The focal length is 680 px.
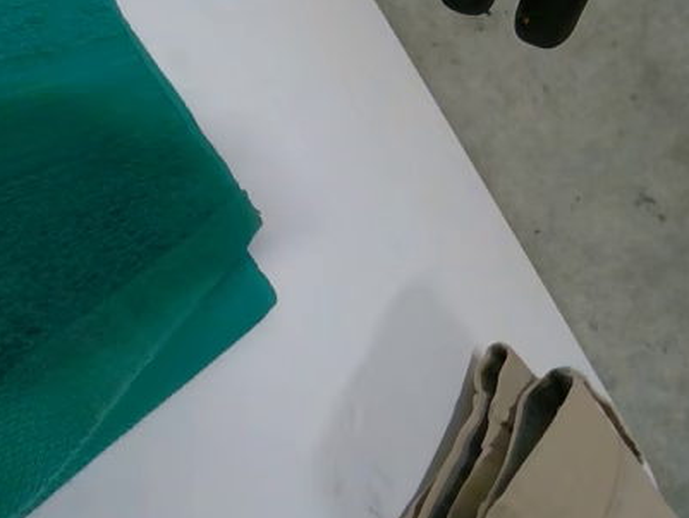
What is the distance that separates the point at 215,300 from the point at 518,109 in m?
0.421

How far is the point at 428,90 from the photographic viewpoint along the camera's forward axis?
0.620m

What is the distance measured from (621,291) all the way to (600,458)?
1.084ft

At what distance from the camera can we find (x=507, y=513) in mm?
259

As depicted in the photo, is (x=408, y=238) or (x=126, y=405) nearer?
(x=126, y=405)

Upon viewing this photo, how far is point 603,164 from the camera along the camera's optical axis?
58.5 cm

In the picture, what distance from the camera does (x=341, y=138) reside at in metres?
0.416

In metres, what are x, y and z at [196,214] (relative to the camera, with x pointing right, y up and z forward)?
(-0.058, 0.018, 0.262)

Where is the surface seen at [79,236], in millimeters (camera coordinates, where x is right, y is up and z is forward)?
(-86, 7, 212)

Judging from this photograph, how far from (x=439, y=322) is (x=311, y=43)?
0.652ft

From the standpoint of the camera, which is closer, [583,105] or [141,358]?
[141,358]

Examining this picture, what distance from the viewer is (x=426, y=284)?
0.422 metres

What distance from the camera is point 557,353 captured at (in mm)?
574

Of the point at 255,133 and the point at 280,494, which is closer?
the point at 280,494

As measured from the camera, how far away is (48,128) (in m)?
0.221

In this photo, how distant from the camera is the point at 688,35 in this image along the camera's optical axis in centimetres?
53.3

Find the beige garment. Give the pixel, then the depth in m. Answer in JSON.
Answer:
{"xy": [559, 511], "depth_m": 0.273}

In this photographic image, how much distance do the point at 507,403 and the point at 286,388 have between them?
0.455 ft
